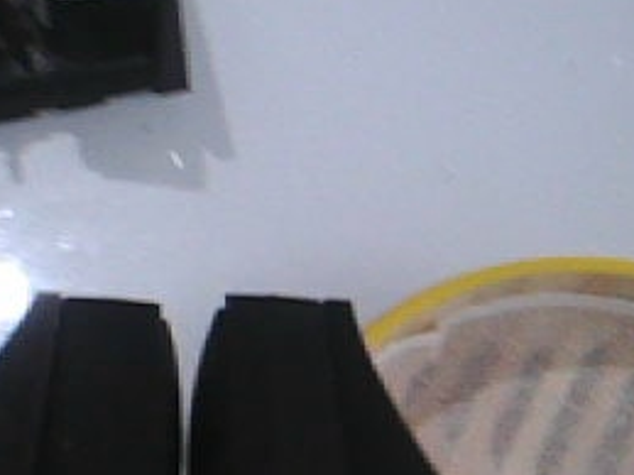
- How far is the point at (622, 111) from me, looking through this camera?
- About 57.5cm.
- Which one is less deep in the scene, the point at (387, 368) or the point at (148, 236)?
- The point at (387, 368).
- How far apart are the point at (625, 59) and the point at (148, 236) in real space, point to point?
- About 24.3cm.
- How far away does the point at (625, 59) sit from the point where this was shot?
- About 58.7cm.
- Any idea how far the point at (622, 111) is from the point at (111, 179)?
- About 24.0cm.
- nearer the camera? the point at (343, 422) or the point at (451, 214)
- The point at (343, 422).
